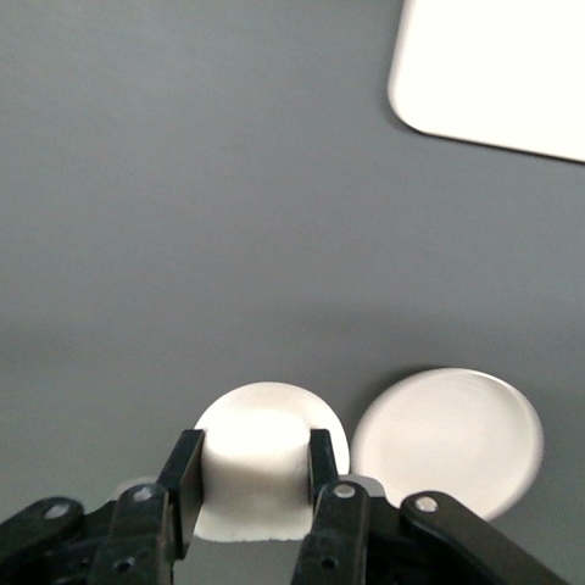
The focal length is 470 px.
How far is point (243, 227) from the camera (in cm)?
45.9
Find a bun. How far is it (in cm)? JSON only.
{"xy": [258, 427], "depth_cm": 15.3}
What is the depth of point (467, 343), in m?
0.501
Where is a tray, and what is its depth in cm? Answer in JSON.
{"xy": [538, 73], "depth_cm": 42.5}
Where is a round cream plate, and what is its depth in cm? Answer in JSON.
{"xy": [446, 439], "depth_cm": 52.3}
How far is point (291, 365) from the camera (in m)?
0.501
